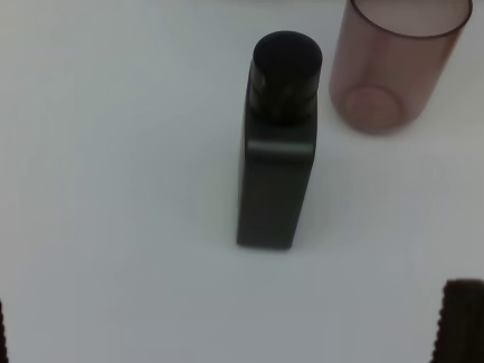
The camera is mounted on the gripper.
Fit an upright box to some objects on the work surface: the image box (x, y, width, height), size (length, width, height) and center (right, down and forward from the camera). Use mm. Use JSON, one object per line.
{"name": "black bottle", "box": [237, 31, 85, 218], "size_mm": [46, 33, 127], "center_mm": [16, -13, 347]}

